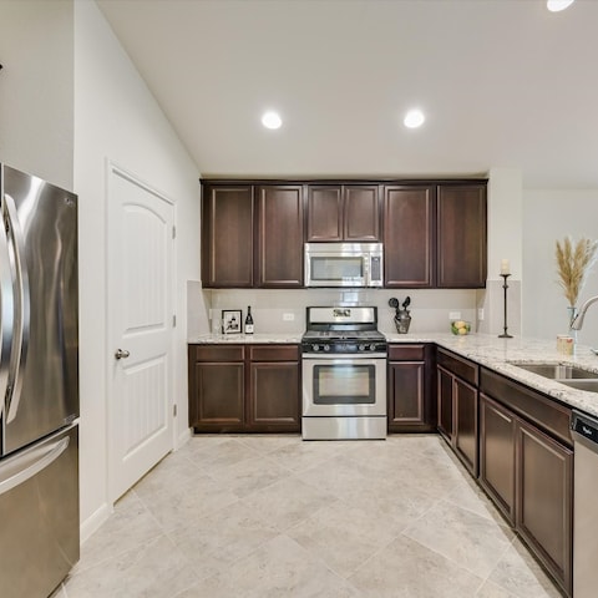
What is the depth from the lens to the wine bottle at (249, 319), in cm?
387.3
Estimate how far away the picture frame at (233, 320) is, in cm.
390.2
